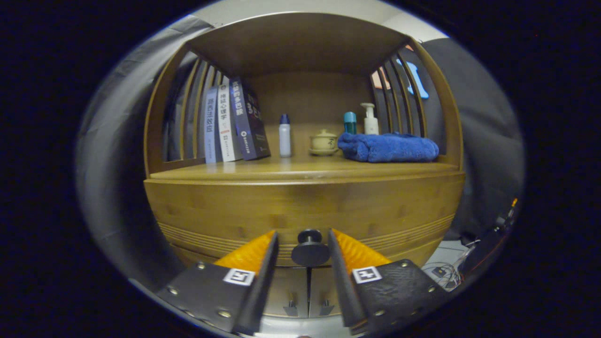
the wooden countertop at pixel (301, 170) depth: 6.8 in.
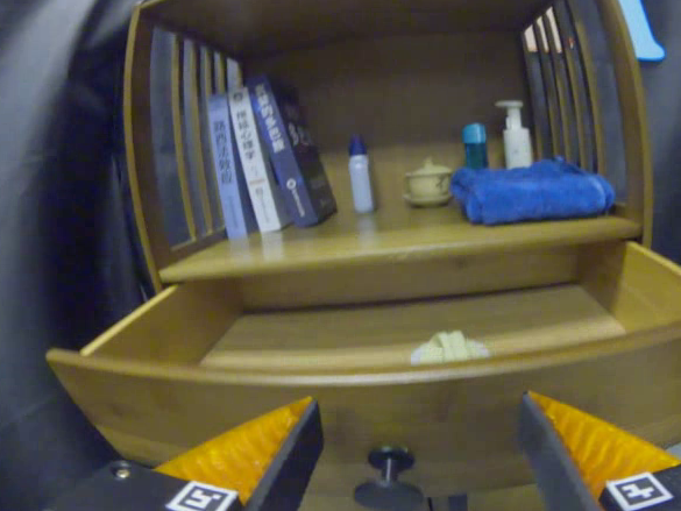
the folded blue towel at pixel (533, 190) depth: 14.5 in.
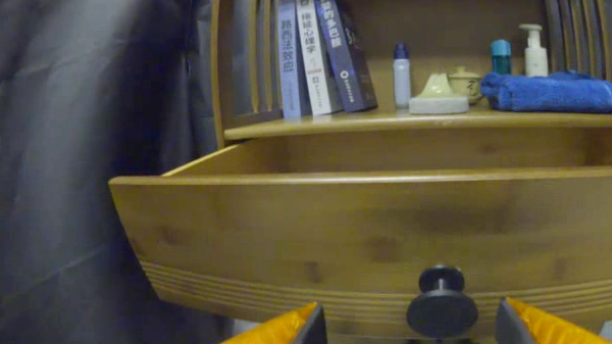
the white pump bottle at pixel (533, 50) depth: 18.7 in.
